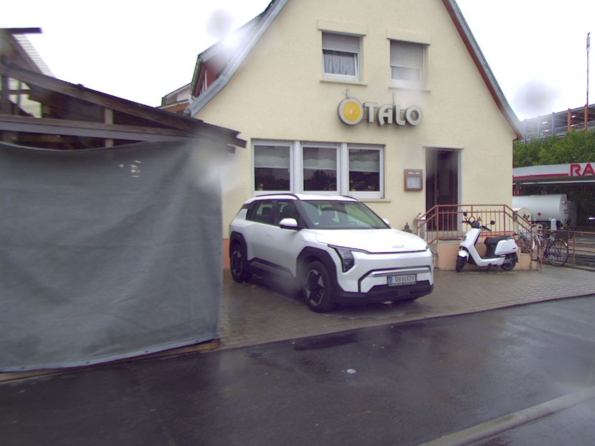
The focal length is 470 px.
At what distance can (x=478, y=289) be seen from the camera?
809 cm

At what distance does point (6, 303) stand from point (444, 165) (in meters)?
11.5

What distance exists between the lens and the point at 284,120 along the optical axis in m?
10.8

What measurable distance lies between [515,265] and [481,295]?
4.17 m

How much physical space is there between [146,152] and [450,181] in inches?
401

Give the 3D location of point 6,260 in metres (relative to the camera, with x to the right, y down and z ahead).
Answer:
(-2.29, 0.29, 3.94)

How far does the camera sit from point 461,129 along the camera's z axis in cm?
1206

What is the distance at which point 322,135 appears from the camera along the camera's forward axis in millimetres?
11018

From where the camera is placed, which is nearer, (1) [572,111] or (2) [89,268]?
(2) [89,268]

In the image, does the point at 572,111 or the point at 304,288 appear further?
the point at 572,111

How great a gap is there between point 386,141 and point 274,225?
5.04 m

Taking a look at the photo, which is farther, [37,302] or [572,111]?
[572,111]

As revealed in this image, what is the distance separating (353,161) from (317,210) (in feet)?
9.41

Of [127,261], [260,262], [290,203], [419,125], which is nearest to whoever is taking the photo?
[127,261]

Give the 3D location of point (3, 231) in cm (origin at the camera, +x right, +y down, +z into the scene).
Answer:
(-228, 6, 388)

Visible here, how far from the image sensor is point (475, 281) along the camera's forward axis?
8.90m

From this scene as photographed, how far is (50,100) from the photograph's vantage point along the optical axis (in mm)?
4728

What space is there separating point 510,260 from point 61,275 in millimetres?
9428

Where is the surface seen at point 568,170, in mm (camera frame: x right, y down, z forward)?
(20263, -3770, 33866)

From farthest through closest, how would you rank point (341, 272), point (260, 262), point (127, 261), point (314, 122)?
point (314, 122) > point (260, 262) > point (341, 272) > point (127, 261)

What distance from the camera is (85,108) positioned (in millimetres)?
4847

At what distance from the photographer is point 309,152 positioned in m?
11.4

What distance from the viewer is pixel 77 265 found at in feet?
13.6
